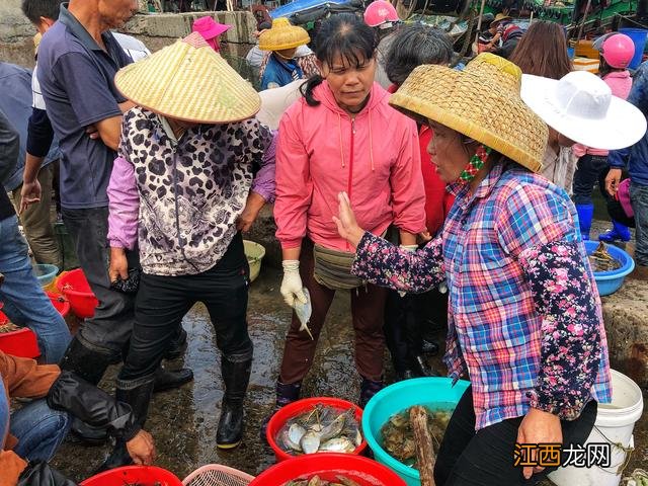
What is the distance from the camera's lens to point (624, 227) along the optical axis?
5.30 metres

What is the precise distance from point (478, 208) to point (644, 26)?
1326 centimetres

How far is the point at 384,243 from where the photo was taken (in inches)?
87.1

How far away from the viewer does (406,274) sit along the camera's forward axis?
214 centimetres

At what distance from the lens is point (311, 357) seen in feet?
10.3

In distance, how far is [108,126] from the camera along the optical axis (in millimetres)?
2516

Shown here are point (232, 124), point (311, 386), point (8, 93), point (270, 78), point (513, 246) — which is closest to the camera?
point (513, 246)

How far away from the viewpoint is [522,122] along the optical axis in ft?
5.35

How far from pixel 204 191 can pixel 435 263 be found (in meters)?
1.14

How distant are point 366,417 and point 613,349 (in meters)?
2.06

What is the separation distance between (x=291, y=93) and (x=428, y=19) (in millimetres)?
11415

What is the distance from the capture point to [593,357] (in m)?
1.50

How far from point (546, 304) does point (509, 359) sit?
0.29 metres

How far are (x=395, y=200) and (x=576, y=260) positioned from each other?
58.7 inches

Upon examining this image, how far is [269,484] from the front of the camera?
226cm

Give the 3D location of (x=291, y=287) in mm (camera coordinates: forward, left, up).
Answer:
(2857, 178, -238)

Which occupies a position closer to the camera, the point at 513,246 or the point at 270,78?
the point at 513,246

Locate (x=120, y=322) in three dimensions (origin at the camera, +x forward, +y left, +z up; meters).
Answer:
(2.82, 1.08, -0.42)

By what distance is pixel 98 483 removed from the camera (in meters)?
2.27

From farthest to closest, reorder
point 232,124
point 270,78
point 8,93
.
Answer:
1. point 270,78
2. point 8,93
3. point 232,124

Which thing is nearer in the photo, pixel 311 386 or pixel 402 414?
pixel 402 414

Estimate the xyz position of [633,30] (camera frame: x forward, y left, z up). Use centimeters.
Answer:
(1080, -631, 433)

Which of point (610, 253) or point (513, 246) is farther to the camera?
point (610, 253)
